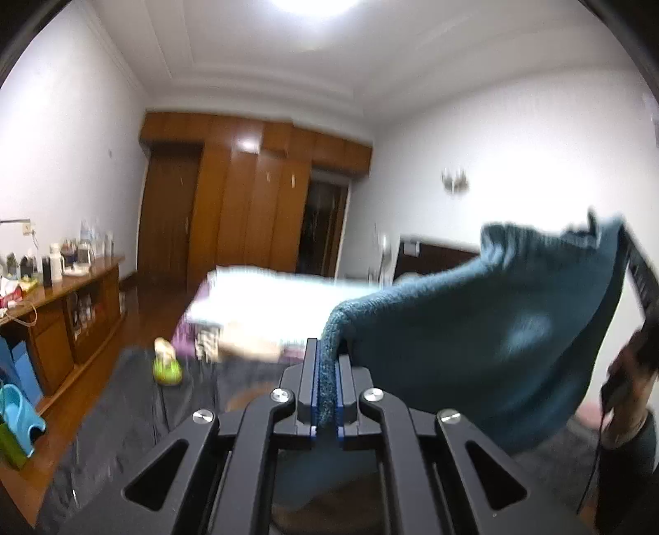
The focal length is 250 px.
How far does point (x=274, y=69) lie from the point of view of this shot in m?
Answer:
2.06 meters
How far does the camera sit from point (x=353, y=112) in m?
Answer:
2.90 meters
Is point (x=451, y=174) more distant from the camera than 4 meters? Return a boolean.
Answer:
False
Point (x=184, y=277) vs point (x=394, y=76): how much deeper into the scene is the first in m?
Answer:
1.55 meters
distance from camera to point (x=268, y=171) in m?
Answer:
3.11 meters
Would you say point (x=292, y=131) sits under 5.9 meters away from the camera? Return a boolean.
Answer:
True
